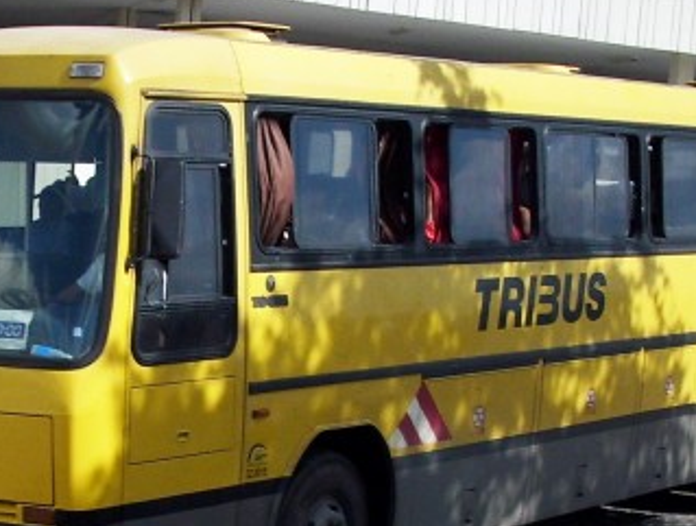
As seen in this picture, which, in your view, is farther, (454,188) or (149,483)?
(454,188)

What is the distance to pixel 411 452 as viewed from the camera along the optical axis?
10.1 meters

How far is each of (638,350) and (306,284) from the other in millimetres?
3779

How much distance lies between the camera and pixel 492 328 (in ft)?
35.5

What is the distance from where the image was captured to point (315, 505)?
9443 mm

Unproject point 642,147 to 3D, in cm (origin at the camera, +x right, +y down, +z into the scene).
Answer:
(203, -80, 1261)

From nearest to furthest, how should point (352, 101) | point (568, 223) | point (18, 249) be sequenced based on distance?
point (18, 249), point (352, 101), point (568, 223)

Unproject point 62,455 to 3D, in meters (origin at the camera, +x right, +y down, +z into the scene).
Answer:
(-1.23, 0.82, 7.85)

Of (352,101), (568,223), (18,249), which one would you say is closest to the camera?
(18,249)

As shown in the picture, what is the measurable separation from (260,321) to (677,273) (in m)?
4.77

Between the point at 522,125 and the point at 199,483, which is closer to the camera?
the point at 199,483

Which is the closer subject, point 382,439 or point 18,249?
point 18,249

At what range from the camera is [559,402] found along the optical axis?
37.8 feet

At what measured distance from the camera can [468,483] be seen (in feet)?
34.8

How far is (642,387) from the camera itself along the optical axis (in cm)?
1248

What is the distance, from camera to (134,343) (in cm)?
814

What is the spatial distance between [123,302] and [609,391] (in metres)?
4.87

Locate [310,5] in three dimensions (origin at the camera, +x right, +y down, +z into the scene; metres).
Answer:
(-0.58, -4.05, 28.76)

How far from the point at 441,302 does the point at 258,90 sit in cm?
193

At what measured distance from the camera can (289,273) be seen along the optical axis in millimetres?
9194

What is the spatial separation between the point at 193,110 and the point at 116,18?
81.6ft

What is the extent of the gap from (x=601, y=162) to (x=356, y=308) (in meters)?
3.02

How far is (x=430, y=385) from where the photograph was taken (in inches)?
404
